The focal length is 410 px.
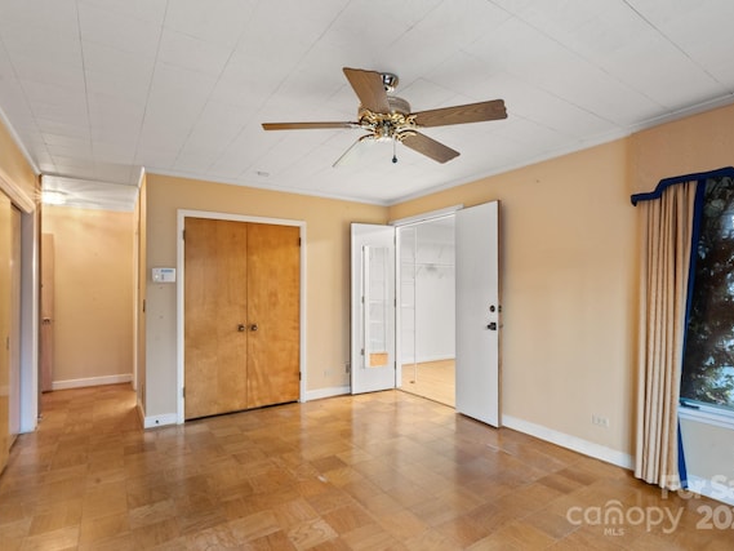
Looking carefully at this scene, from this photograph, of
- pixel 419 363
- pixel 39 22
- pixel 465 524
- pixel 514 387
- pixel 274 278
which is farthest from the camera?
pixel 419 363

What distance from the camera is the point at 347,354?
17.6ft

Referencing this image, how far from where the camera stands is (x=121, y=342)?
6257mm

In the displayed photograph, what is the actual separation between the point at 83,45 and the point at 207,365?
3177mm

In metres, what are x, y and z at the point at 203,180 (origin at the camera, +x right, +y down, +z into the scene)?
(-1.74, -1.02, 4.47)

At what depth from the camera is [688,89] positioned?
2.44 meters

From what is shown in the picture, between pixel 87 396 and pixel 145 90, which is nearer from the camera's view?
pixel 145 90

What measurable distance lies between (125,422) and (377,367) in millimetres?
2872

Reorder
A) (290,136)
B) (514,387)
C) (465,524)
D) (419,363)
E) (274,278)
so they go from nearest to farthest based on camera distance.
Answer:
(465,524) < (290,136) < (514,387) < (274,278) < (419,363)

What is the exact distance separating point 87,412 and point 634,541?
17.3ft

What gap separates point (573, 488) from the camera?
9.18 ft

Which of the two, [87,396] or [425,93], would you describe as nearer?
[425,93]

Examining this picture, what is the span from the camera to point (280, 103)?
8.87ft

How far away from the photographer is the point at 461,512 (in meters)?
2.53

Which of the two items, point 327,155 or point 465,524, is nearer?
point 465,524

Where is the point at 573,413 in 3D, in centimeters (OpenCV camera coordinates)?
(175, 117, 343)

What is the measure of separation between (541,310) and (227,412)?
3422mm

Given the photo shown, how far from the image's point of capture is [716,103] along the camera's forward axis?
101 inches

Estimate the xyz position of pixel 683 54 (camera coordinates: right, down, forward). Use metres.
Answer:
(1.65, -1.15, 2.09)

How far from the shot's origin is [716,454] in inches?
103

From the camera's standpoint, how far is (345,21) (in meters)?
1.87

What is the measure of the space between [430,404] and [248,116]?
3.65 meters

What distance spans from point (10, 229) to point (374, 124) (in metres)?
3.23
